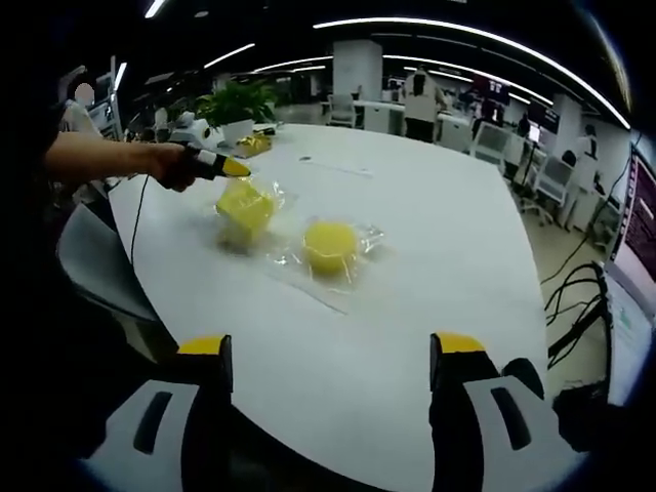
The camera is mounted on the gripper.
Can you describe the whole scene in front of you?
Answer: I'm looking across a white table in a large office, with two yellow objects in clear plastic bags on or above it. A hand on the left is holding a black tool with a yellow tip next to one of the bags. Behind the table there are green leaves, desks, chairs and a few people under long ceiling lights.
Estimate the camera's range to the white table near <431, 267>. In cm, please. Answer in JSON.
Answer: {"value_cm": 31.3}
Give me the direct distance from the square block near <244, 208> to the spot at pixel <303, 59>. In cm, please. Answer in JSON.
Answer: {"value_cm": 611.7}
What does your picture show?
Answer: It shows a white office table with two yellow items in clear plastic bags, a hand holding a yellow-tipped tool beside one of them, and my own yellow-tipped gripper fingers at the bottom.
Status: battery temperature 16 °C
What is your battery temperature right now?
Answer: My battery temperature is 16 °C.
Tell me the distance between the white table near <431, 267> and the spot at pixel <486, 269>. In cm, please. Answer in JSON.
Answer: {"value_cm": 11.3}
